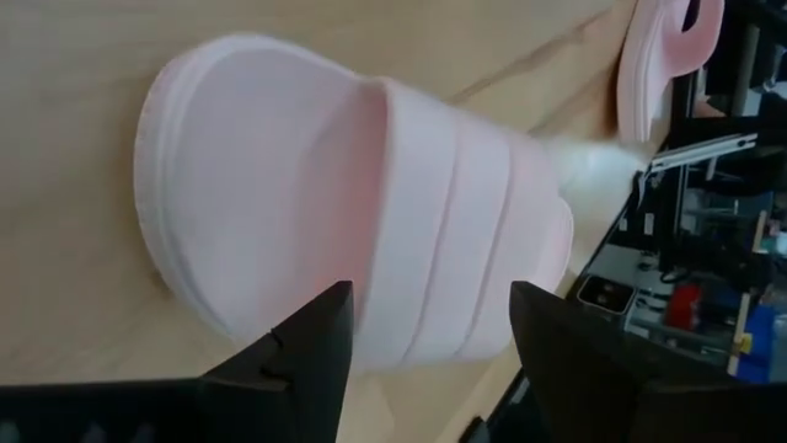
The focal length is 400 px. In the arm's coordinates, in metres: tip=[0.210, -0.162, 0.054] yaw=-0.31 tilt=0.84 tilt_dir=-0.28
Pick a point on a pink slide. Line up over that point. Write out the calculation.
Pink slide: pixel (317, 179)
Where the gripper would land: (398, 280)
Gap right in the image ≈ -0.003 m
Gap up in the image ≈ 0.027 m
Image right, in the arm's axes = (cos(yaw), sin(yaw)) = (cos(-0.31), sin(-0.31)) = (0.952, -0.305)
Image up, in the arm's axes = (-sin(yaw), cos(yaw)) = (0.305, 0.952)
Move = gap right × image right + gap up × image up = -0.003 × (0.952, -0.305) + 0.027 × (0.305, 0.952) = (0.005, 0.027) m
New position = tip + move = (0.210, -0.162) + (0.005, 0.027) = (0.215, -0.135) m
Length of the move = √(0.005² + 0.027²) = 0.027 m
Lined up before moving (within 0.02 m)? 0.027 ≥ 0.02, so no
